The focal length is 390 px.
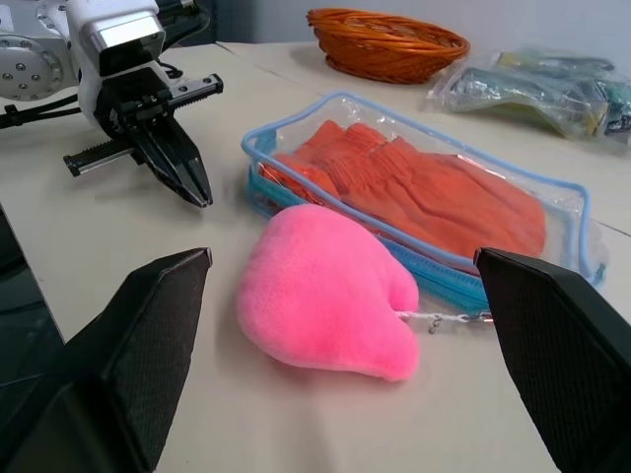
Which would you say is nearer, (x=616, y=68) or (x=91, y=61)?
(x=91, y=61)

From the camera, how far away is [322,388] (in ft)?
0.574

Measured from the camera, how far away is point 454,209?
28.0 centimetres

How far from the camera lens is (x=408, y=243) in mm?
237

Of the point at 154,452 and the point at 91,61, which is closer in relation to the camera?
the point at 154,452

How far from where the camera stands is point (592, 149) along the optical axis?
0.483m

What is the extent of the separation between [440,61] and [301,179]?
46.4 centimetres

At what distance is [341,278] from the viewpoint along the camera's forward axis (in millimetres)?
181

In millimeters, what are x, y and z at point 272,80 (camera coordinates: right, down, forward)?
(-58, -238, 595)

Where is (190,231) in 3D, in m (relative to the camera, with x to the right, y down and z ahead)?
(-0.079, -0.003, 0.259)

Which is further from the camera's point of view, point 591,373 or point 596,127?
point 596,127

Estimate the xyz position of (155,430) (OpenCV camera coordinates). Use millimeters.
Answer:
(-27, 33, 66)

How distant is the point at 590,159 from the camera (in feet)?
1.493

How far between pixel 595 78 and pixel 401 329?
1.831ft

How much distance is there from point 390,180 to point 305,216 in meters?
0.115

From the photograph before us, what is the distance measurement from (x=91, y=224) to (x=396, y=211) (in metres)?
0.205

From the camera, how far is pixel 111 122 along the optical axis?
0.903 ft

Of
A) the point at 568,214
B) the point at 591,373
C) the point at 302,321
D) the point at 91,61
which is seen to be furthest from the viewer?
the point at 568,214

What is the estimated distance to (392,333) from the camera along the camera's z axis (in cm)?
18.0

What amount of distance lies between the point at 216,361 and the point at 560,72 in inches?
24.85

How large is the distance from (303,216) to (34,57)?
0.735 ft

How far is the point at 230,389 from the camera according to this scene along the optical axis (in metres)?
0.171

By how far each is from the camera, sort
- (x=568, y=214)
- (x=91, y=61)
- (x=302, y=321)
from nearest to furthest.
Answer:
(x=302, y=321) < (x=91, y=61) < (x=568, y=214)
